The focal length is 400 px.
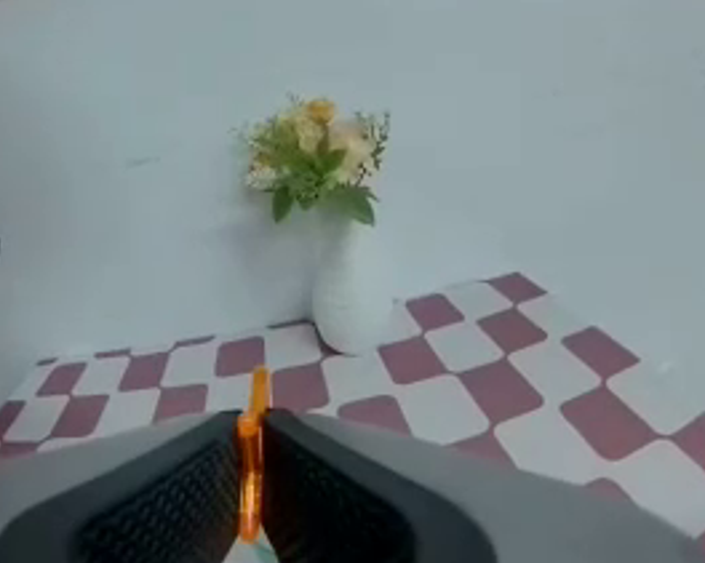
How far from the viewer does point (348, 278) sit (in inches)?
19.01

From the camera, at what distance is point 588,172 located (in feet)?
2.064

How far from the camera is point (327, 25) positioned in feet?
1.517

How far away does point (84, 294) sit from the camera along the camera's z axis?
534 millimetres

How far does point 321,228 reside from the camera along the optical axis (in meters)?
0.469

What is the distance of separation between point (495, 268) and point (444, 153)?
0.207 metres

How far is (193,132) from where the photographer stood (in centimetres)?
47.9

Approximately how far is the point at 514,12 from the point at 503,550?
655 mm

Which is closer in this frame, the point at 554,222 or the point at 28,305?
the point at 28,305

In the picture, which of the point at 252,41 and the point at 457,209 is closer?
the point at 252,41

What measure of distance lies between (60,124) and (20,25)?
0.523ft

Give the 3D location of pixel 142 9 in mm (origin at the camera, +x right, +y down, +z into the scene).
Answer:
(-261, -352, 400)

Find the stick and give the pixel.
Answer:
(249, 476)

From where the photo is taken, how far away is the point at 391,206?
0.579 m

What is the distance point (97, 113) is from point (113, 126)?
30mm

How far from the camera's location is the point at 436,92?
528 mm

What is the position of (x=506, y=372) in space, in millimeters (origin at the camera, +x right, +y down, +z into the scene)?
(174, 103, 460)

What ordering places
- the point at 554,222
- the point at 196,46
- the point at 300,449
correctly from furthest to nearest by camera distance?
the point at 554,222 > the point at 196,46 > the point at 300,449
